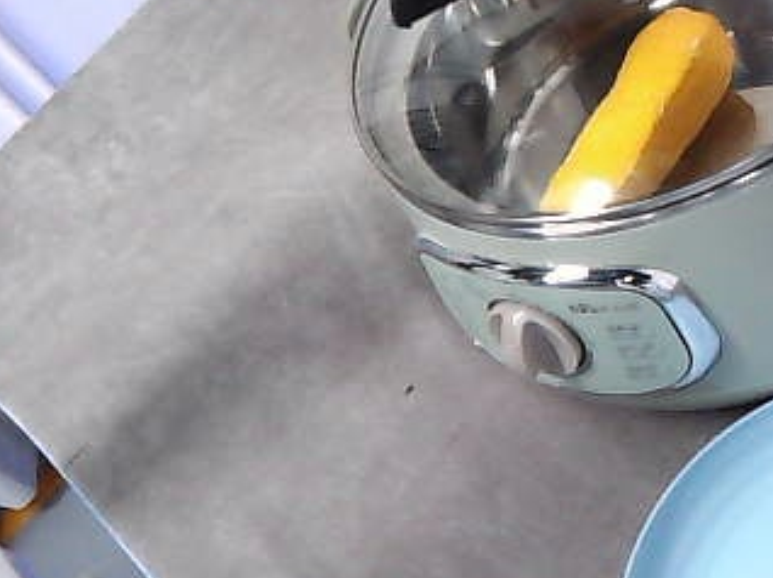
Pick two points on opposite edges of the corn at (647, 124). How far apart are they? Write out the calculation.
Real size ≈ 3.8 cm
Opposite edges: (606, 100), (686, 147)
Apparent size = √((686 − 606)² + (147 − 100)²) = 93 px
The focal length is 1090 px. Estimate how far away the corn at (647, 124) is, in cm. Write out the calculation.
Depth = focal length × real size ÷ apparent size = 1090 × 3.8 ÷ 93 = 44.5 cm
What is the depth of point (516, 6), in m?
0.47
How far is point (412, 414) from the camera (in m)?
0.53
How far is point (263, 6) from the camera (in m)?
0.78
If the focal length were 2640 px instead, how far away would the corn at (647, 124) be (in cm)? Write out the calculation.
Depth = focal length × real size ÷ apparent size = 2640 × 3.8 ÷ 93 = 107.9 cm
